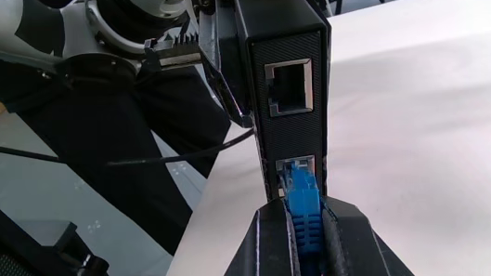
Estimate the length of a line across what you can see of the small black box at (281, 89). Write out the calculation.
Actual size ≈ 2.1 cm
Edges: (249, 94), (328, 84)
Size in the image = √((328 - 249)² + (94 - 84)²) = 80 px
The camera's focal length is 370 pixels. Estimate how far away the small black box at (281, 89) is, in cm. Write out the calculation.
Depth = focal length · actual size / size in the image = 370 · 2.1 / 80 = 9.7 cm
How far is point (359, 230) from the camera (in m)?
0.077
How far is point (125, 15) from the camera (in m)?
0.259
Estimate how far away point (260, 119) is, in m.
0.102
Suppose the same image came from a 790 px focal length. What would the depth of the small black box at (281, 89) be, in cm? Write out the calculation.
Depth = focal length · actual size / size in the image = 790 · 2.1 / 80 = 20.7 cm
